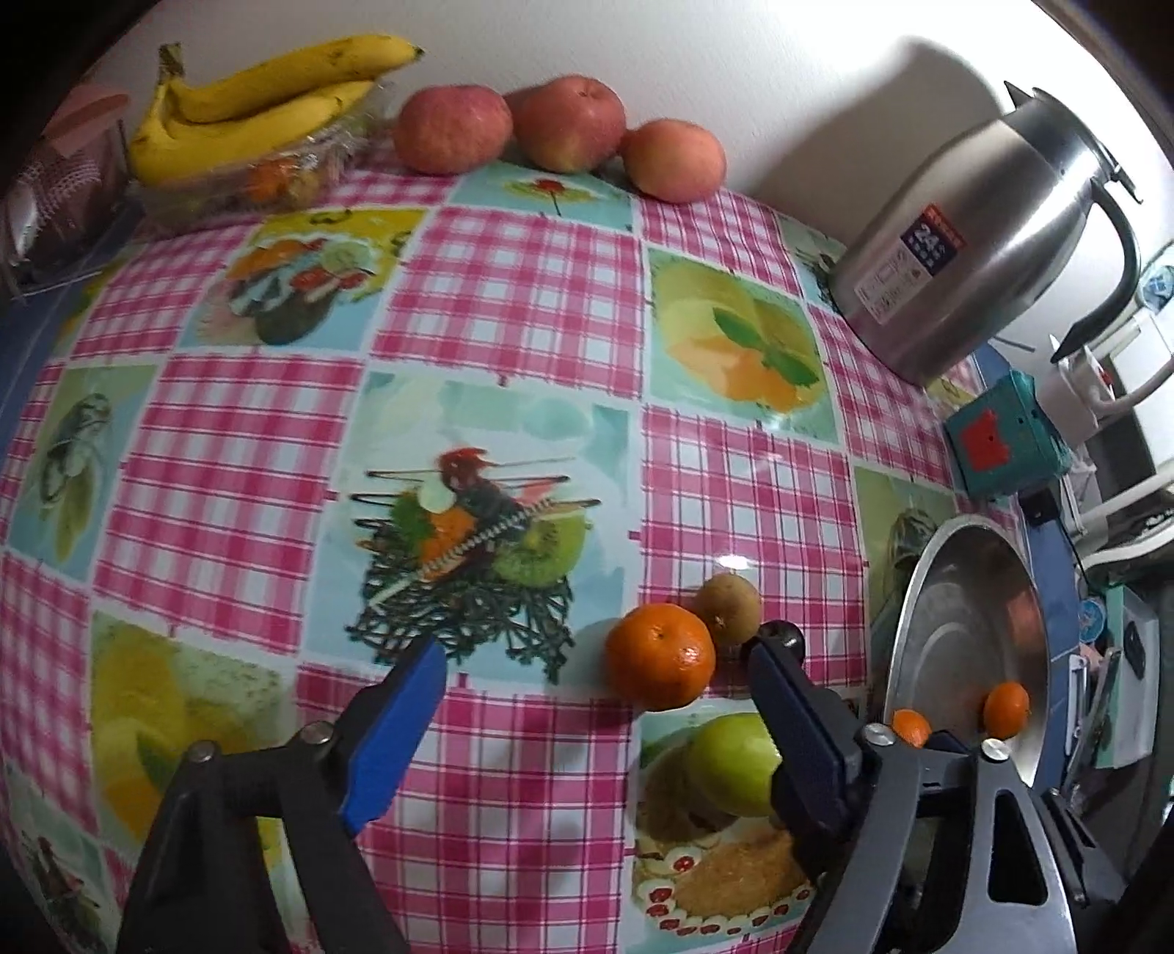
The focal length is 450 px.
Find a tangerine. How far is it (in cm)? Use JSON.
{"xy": [658, 654], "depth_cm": 13.5}
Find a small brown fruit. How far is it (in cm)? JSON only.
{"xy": [727, 604], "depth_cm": 15.4}
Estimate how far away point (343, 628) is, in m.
0.139
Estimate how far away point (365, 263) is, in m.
0.186
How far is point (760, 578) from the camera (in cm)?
18.6
